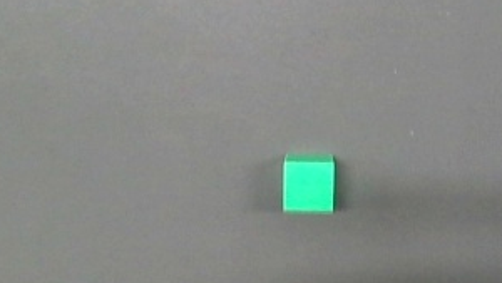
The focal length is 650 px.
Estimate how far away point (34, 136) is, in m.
0.462
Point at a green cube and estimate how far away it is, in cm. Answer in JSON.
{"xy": [308, 171], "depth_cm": 45.9}
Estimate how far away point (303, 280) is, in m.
0.494
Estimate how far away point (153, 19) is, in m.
0.452
